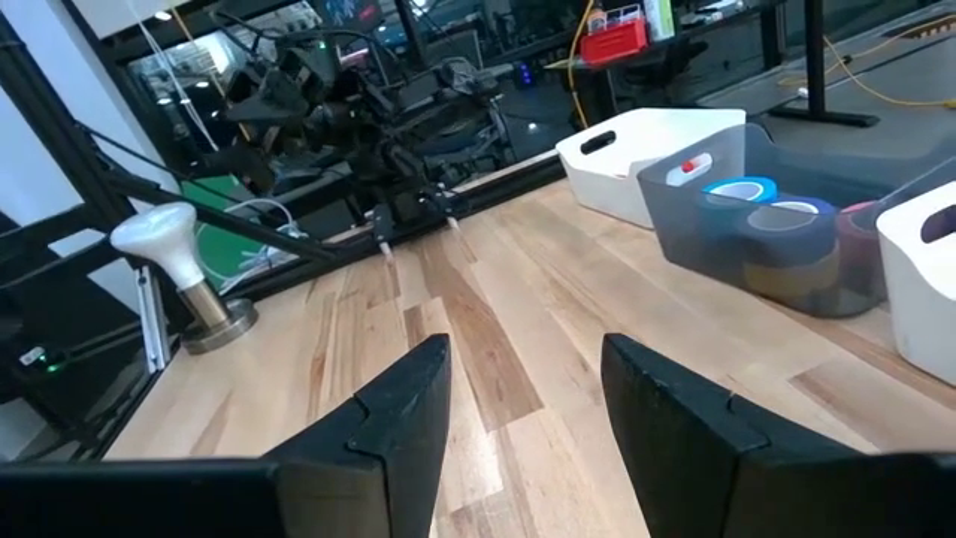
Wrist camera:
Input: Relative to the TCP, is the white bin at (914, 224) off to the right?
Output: Yep.
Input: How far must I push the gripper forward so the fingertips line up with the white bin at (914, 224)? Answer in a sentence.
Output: Ignoring sideways offset, the white bin at (914, 224) is ahead of the fingertips along the approach axis by 14.7 cm.
